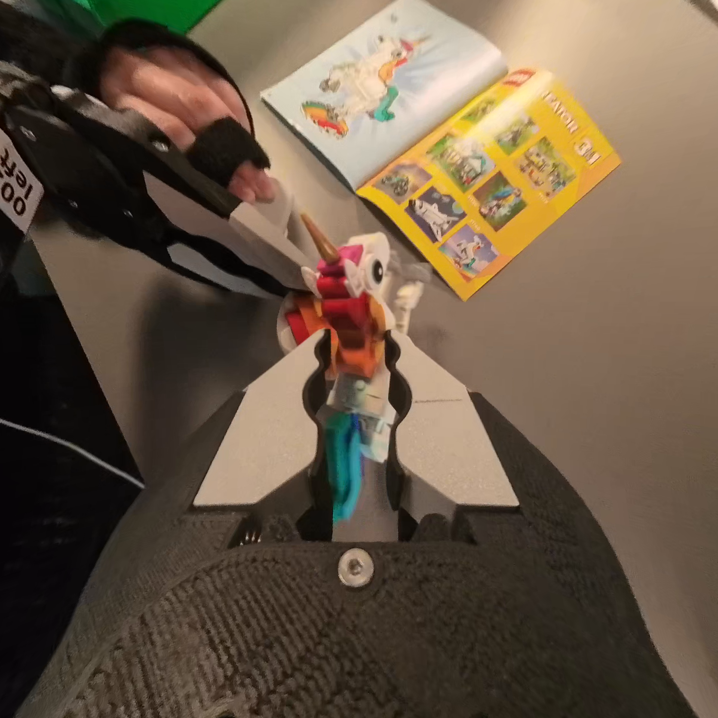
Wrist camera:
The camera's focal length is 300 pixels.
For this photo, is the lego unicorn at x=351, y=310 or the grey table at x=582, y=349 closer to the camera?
The lego unicorn.

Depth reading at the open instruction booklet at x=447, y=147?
Approx. 228 mm.

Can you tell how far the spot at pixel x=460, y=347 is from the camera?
Approx. 214 mm.

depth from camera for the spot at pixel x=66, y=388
Approx. 239 mm.

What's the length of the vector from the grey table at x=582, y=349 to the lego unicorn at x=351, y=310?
Approx. 178 mm.

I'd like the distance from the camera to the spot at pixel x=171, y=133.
Approx. 140 mm.

